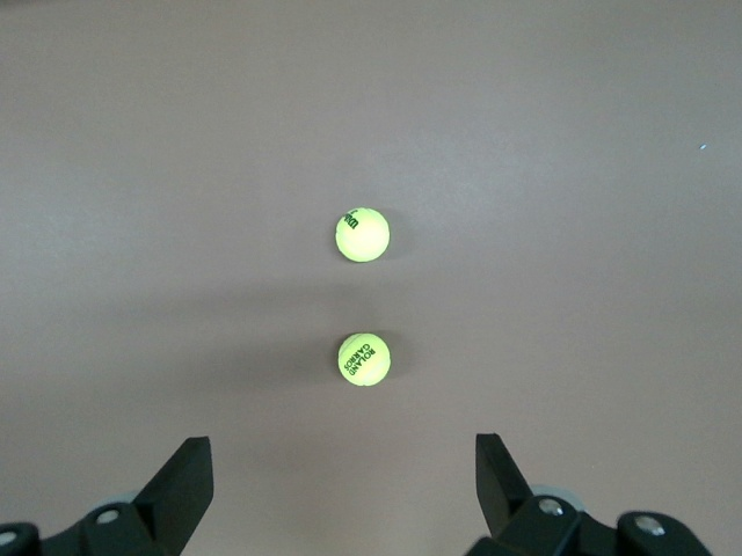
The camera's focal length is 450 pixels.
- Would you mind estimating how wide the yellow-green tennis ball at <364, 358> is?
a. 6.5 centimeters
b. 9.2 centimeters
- a.
